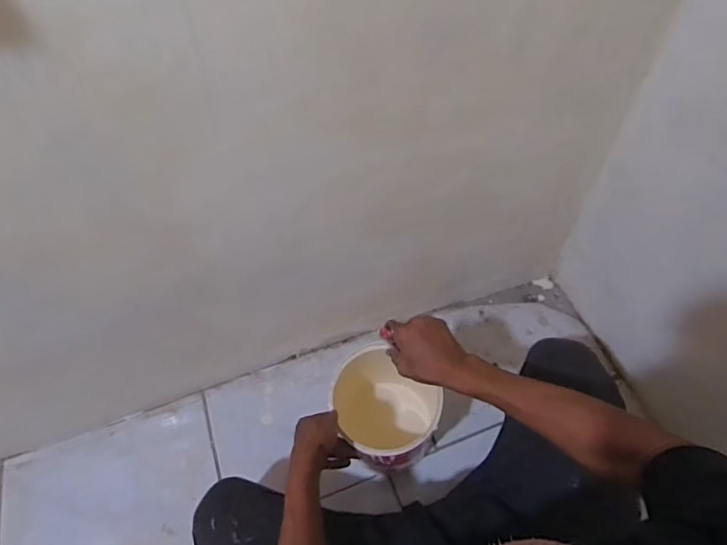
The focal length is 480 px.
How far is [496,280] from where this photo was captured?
986 millimetres

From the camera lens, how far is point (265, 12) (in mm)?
458

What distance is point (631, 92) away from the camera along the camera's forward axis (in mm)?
662

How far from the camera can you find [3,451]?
86.3cm

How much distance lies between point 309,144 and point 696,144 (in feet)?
1.62

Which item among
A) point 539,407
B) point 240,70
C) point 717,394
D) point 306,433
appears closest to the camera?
point 240,70

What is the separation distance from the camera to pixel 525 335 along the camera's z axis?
3.201ft

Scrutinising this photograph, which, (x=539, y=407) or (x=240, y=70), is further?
(x=539, y=407)

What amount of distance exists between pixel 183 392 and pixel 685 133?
919mm

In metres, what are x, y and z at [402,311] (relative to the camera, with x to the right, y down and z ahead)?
(0.078, 0.078, 0.955)

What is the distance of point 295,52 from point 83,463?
2.658ft

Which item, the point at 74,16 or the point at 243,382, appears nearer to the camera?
the point at 74,16

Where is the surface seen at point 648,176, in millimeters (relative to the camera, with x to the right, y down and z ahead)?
(418, -141, 710)

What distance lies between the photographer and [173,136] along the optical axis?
0.52 meters

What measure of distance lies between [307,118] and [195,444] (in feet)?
2.12

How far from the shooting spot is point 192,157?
1.795 feet

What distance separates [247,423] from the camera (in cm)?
91.3

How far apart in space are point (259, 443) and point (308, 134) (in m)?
0.59

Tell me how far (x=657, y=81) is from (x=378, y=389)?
0.65m

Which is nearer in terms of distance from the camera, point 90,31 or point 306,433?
point 90,31

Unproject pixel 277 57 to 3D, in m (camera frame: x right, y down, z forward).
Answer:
(-0.088, -0.220, 0.495)

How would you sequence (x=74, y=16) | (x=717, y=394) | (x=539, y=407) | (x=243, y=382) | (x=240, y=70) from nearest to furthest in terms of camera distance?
(x=74, y=16), (x=240, y=70), (x=539, y=407), (x=717, y=394), (x=243, y=382)

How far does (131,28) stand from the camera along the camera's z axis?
42.6 centimetres
